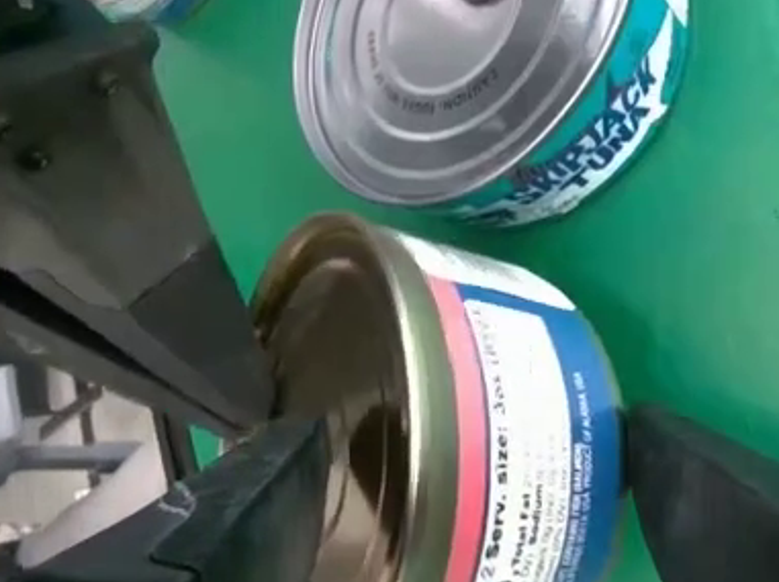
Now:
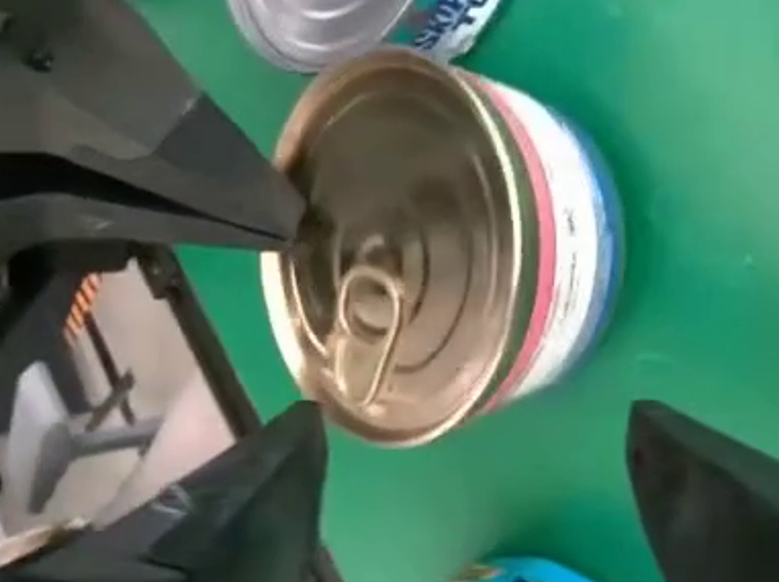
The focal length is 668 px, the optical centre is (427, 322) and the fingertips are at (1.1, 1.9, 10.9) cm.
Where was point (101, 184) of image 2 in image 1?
[52, 312]
